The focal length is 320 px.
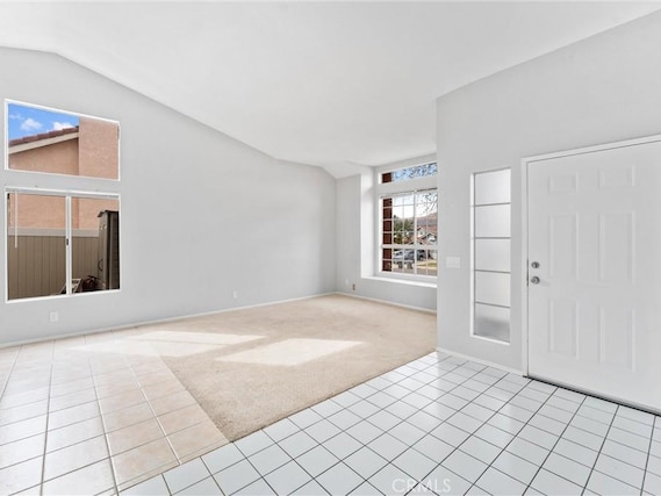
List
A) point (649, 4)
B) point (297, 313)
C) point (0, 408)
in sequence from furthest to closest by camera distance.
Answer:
point (297, 313) → point (0, 408) → point (649, 4)

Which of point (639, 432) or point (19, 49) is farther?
point (19, 49)

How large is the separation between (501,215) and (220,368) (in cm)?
330

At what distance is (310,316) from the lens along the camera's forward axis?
5.48 metres

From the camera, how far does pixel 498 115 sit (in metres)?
3.12

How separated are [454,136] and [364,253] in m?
3.96

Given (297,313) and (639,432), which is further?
(297,313)

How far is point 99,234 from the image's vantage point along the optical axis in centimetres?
476

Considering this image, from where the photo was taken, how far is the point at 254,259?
20.6 feet

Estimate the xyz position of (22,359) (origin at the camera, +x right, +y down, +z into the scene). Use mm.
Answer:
(-3367, 1223, 3651)

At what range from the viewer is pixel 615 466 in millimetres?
1788

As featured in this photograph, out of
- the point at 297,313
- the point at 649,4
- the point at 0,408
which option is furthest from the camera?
the point at 297,313

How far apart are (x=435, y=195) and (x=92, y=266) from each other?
574 cm

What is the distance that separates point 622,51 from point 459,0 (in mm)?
1344

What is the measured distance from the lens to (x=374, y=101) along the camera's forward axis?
13.2 ft

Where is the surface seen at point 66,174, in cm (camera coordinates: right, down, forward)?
(-352, -98, 444)

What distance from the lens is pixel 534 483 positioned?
1.68 m

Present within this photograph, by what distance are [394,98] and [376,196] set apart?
3.46m

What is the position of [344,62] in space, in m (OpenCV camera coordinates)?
(0.15, -1.93, 3.30)

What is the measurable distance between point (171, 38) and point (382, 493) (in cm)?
433

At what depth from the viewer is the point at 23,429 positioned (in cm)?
234

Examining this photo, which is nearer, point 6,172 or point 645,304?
point 645,304

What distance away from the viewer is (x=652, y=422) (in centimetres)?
219
